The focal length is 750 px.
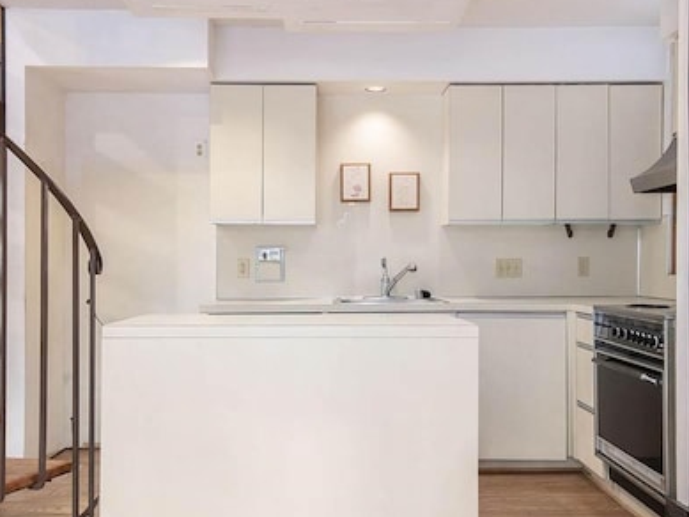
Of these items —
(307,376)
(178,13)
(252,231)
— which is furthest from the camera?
(252,231)

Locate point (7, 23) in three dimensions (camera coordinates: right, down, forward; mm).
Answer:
(-1832, -1276, 4150)

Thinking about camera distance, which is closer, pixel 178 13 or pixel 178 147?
pixel 178 13

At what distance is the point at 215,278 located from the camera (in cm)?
482

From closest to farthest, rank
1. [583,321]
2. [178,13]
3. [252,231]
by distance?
[178,13] < [583,321] < [252,231]

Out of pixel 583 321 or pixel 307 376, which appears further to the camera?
pixel 583 321

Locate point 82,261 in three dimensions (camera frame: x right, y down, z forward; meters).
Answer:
(-1.63, 0.02, 4.69)

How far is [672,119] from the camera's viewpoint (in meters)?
4.41

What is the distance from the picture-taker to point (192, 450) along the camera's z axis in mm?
2499

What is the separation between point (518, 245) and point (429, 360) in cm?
248

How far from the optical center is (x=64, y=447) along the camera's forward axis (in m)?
4.67

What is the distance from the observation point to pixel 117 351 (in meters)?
2.51

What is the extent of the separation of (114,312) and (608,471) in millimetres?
3095

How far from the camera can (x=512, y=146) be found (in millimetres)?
4507

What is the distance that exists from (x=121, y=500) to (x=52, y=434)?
2.28m

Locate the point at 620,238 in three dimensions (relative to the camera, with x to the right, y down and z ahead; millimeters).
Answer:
(1758, -128, 4777)

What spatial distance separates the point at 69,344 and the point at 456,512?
3109 millimetres

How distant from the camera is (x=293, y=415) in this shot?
251 centimetres

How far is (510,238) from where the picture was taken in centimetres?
481

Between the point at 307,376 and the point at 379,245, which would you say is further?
the point at 379,245

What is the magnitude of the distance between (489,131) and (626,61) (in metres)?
0.90

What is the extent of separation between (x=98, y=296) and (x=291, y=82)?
183 cm

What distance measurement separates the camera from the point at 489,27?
448 centimetres
